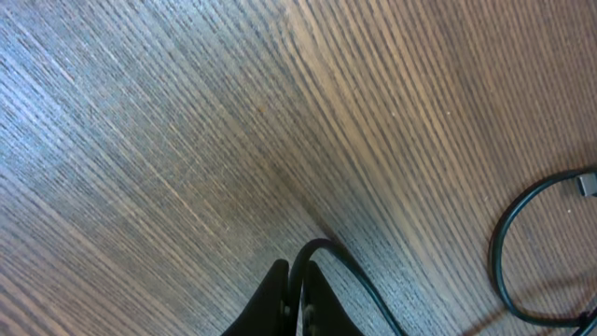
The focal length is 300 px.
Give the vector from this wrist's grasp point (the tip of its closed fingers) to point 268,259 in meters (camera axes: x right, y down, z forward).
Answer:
(-0.011, 0.001, 0.021)

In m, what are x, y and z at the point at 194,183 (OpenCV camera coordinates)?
(-0.036, 0.005, 0.105)

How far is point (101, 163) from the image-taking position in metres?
0.099

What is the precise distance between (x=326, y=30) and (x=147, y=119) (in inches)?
2.55

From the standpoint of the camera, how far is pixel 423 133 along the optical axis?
0.364 feet

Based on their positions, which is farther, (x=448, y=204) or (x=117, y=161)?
(x=448, y=204)

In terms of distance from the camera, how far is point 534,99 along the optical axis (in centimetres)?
11.3

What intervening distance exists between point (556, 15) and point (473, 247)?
9.2cm

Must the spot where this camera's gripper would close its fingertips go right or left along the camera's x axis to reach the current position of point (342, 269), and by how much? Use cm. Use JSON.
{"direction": "right", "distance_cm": 1.8}

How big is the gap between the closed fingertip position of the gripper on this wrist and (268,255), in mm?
23

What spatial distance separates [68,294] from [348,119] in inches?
4.71

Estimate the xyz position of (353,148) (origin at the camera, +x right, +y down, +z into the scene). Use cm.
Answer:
(1.9, -0.7, 10.9)

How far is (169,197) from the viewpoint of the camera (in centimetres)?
10.5

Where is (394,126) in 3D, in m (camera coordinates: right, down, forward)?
(0.034, -0.015, 0.109)

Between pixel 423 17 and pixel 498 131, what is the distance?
0.052 m

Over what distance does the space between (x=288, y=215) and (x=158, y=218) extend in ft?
0.152

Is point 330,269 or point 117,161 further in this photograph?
point 330,269

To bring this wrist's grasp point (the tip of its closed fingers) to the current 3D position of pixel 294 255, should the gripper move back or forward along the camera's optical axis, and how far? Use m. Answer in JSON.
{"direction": "forward", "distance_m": 0.022}

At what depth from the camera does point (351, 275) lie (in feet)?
0.401

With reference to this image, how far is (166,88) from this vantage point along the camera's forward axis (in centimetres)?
9.6

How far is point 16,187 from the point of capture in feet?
0.320

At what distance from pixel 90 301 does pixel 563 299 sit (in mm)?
205

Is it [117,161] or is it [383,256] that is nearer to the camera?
[117,161]

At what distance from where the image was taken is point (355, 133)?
108mm

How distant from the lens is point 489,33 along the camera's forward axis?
0.105 metres
